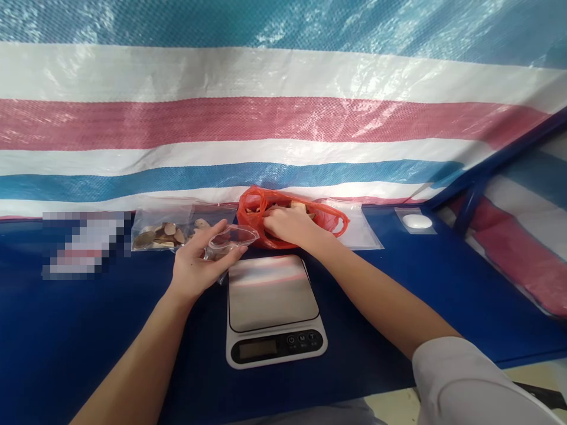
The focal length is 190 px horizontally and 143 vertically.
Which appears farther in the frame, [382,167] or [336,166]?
[382,167]

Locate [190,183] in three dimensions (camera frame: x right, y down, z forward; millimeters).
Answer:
(-185, -78, 370)

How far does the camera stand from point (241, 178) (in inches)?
15.15

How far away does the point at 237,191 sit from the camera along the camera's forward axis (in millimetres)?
414

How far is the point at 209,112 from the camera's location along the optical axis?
0.245 meters

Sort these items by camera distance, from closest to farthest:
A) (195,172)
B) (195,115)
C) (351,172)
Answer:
1. (195,115)
2. (195,172)
3. (351,172)

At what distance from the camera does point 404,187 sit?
47.8 centimetres

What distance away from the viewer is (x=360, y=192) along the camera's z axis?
1.593ft

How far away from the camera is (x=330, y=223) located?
1.333ft

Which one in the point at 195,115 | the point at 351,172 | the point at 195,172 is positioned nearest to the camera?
the point at 195,115

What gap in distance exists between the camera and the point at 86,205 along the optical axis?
1.156ft

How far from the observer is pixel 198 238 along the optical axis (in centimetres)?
25.4

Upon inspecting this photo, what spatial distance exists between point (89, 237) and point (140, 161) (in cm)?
22.5

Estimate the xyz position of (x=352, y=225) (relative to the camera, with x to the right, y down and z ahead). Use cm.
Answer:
(16.3, 4.0, 44.9)

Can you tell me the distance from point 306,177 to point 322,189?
0.074m

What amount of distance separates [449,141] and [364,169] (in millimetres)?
169

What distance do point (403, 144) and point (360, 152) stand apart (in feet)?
0.291

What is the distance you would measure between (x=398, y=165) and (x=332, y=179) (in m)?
0.149

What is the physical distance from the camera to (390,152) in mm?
361

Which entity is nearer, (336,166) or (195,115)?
(195,115)

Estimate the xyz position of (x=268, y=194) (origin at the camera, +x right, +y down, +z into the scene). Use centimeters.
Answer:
(-3.0, -5.0, 38.2)

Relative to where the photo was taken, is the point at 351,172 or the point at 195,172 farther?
the point at 351,172

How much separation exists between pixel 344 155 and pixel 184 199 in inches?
13.71
